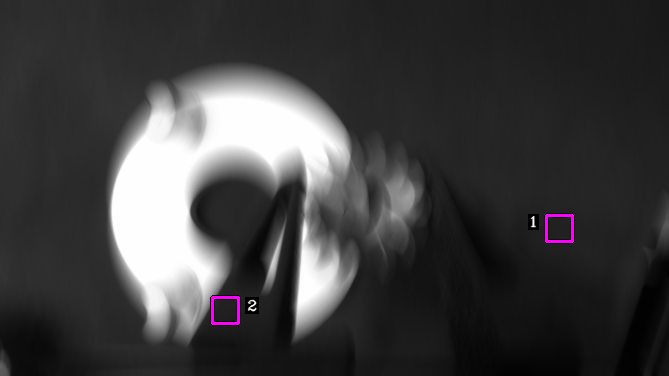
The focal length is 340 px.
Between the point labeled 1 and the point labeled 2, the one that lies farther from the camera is the point labeled 1.
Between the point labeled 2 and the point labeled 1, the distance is eighteen centimetres.
